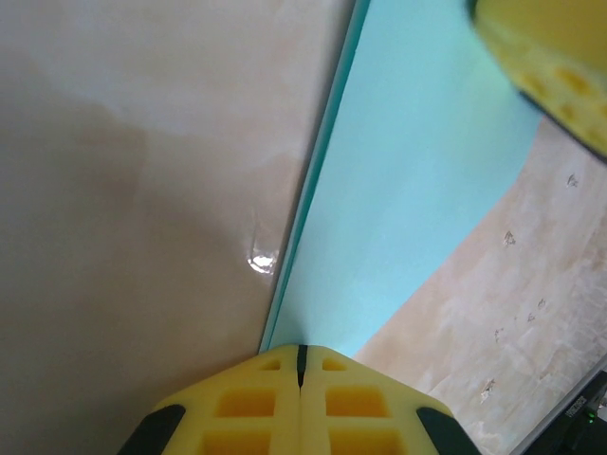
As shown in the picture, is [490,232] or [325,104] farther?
[490,232]

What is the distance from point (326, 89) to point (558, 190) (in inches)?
5.65

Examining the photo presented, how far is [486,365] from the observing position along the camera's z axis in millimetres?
183

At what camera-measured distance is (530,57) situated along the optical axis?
8.4 centimetres

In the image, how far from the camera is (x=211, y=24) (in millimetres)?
57

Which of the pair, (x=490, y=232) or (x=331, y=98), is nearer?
(x=331, y=98)

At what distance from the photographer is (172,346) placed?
72 mm

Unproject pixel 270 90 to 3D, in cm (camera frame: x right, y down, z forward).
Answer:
(-0.5, -2.5, 6.6)

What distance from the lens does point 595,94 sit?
78 millimetres

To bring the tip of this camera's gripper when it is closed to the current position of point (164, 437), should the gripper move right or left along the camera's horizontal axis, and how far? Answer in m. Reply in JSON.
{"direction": "left", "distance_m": 0.020}

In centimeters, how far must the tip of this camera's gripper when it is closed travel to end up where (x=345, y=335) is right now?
1.7

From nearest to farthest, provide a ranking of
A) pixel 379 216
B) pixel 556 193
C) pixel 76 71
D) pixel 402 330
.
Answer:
1. pixel 76 71
2. pixel 379 216
3. pixel 402 330
4. pixel 556 193

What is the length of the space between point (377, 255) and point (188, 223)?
5.5 centimetres

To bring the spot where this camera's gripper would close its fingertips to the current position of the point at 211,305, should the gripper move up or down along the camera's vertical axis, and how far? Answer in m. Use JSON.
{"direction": "up", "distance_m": 0.019}

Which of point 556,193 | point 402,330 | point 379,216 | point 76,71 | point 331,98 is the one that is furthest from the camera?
point 556,193

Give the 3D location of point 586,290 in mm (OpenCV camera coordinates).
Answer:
(202, 42, 257)

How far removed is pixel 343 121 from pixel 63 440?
79mm

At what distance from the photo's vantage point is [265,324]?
0.084 meters

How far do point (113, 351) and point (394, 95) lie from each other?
0.252 ft

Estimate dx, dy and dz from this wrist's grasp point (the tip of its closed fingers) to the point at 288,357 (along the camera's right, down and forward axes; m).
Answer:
(-0.003, -0.006, -0.011)

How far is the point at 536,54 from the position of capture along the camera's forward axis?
81mm

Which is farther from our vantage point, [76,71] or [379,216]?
[379,216]

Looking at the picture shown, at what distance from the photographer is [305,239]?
82 mm

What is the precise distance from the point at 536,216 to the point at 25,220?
0.177m

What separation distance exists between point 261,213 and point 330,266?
26 millimetres

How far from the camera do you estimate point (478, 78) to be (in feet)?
0.329

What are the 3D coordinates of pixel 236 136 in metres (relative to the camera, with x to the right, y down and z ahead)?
(-0.011, -0.016, 0.065)
